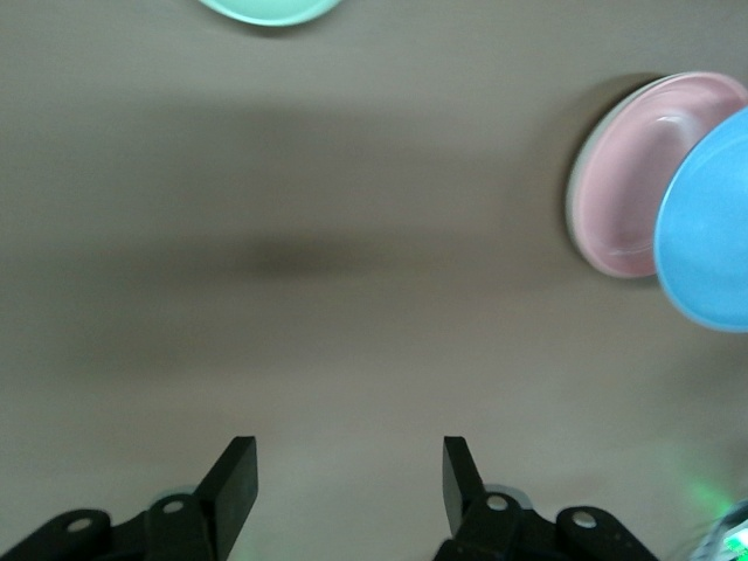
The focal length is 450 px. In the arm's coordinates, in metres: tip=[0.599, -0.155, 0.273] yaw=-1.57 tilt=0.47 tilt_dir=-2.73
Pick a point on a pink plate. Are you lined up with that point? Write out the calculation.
Pink plate: at (629, 158)
Spot straight below the gripper: (301, 205)
Error right in the image ~ 0.313 m
Error up in the image ~ 0.026 m
Image right, in the arm's axes = (cos(yaw), sin(yaw)) = (cos(-1.57), sin(-1.57)) = (0.001, -1.000)
Image up, in the arm's axes = (-sin(yaw), cos(yaw)) = (1.000, 0.001)
Move = error right * image right + error up * image up = 0.313 * (0.001, -1.000) + 0.026 * (1.000, 0.001) = (0.026, -0.313) m
Goal = tip + move = (0.599, -0.155) + (0.026, -0.313) = (0.625, -0.468) m
Distance to move = sqrt(0.026**2 + (-0.313)**2) = 0.314 m
Lined up (within 0.02 m)? 0.314 >= 0.02, so no
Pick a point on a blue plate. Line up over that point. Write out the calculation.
Blue plate: at (703, 219)
Spot straight below the gripper: (301, 205)
Error right in the image ~ 0.385 m
Error up in the image ~ -0.030 m
Image right, in the arm's axes = (cos(yaw), sin(yaw)) = (cos(-1.57), sin(-1.57)) = (0.001, -1.000)
Image up, in the arm's axes = (-sin(yaw), cos(yaw)) = (1.000, 0.001)
Move = error right * image right + error up * image up = 0.385 * (0.001, -1.000) + (-0.030) * (1.000, 0.001) = (-0.030, -0.385) m
Goal = tip + move = (0.599, -0.155) + (-0.030, -0.385) = (0.569, -0.540) m
Distance to move = sqrt((-0.030)**2 + (-0.385)**2) = 0.386 m
Already lined up (within 0.02 m)? 0.386 >= 0.02, so no
